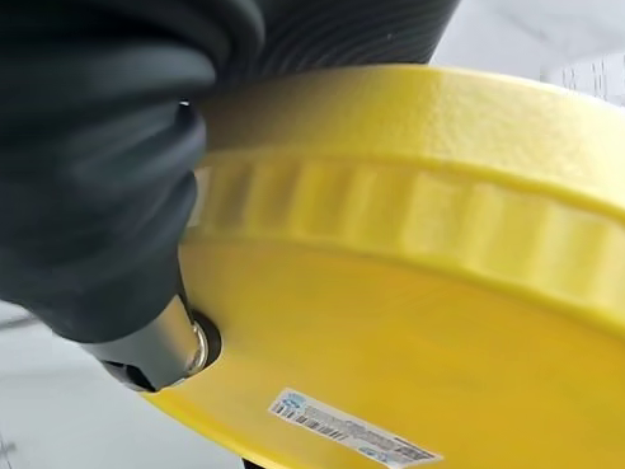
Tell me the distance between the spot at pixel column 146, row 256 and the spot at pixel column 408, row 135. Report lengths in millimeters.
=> The distance is about 50 mm.
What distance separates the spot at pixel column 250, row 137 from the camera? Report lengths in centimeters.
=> Its depth is about 7.6 cm.
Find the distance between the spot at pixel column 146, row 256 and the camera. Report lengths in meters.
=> 0.070 m or so.
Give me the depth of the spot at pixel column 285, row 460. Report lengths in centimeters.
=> Around 20.5 cm.
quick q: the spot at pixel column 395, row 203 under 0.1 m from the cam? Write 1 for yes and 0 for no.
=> 1
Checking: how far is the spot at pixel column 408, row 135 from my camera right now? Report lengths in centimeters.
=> Depth: 7.1 cm.
